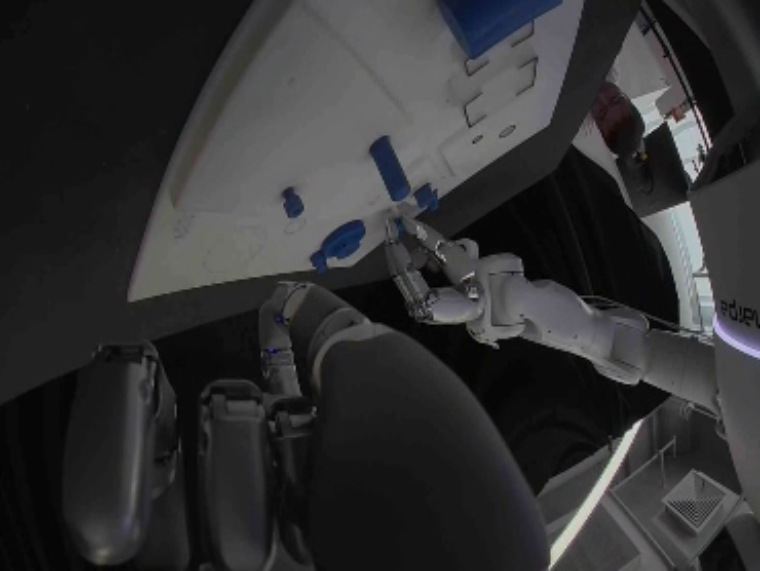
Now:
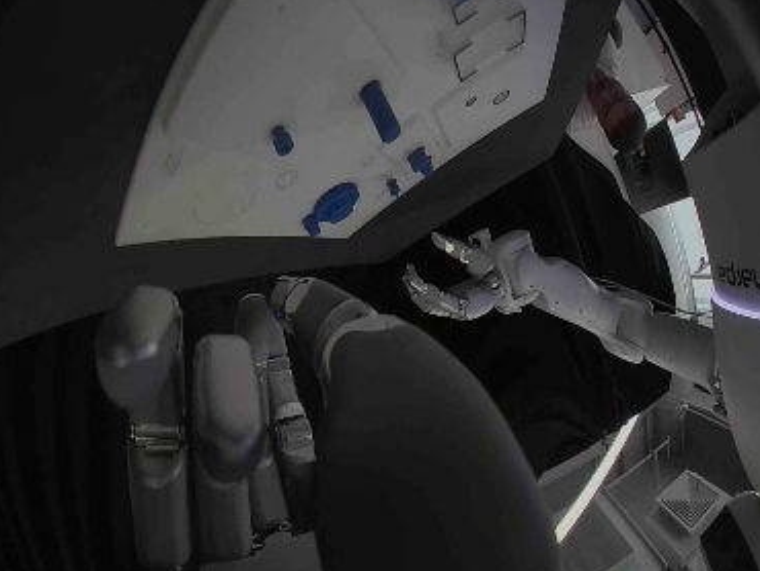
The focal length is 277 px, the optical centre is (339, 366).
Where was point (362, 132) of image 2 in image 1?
[369, 180]
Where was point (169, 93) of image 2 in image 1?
[177, 168]
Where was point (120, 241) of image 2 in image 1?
[131, 297]
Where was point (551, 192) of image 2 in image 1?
[553, 199]
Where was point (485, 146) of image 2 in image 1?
[489, 172]
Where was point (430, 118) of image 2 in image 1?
[436, 156]
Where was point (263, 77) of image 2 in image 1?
[273, 148]
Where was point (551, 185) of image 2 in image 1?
[553, 193]
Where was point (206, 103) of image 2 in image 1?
[216, 179]
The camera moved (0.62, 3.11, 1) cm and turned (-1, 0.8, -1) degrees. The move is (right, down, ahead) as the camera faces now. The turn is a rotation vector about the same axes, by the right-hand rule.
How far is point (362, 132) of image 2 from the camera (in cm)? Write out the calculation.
In image 1: (369, 180)
Lens distortion: too large to triangulate
Estimated depth ≈ 22.1 cm
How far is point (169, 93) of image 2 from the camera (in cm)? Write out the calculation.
In image 1: (177, 168)
Lens distortion: too large to triangulate
Estimated depth ≈ 10.6 cm
